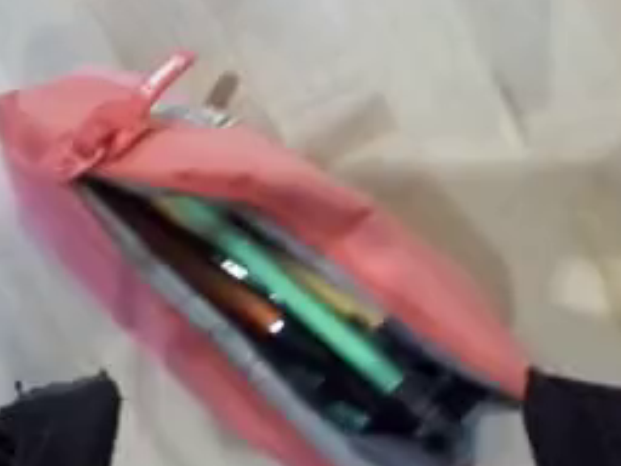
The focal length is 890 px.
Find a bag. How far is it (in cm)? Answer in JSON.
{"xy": [107, 154], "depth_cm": 28.3}
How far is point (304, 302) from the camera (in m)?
0.341
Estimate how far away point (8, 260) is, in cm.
39.2
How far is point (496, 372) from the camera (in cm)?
30.5
